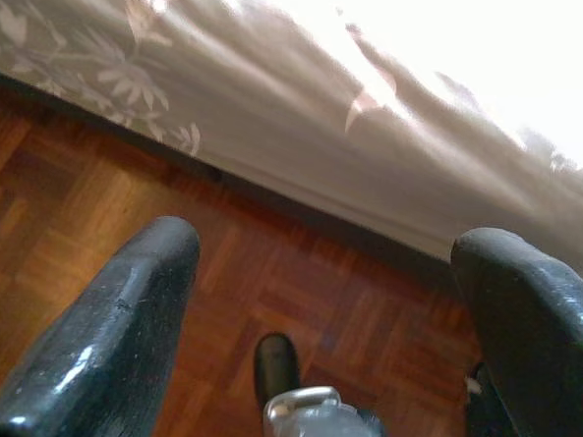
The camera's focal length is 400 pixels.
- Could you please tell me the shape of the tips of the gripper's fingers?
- Rounded
- What distance is pixel [317, 243] from the camera at? Roughly is fine.
- roughly 70 cm
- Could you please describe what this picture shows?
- Two dark gripper fingers reach over a reddish-brown parquet floor beside a pale, shiny fabric with a floral pattern, with a black and silvery object at the bottom.
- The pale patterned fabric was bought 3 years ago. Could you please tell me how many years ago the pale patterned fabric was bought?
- 3 years ago
- does the wooden floor at [102, 211] exceed 40 cm in distance from the camera
Reply YES or NO.
- YES
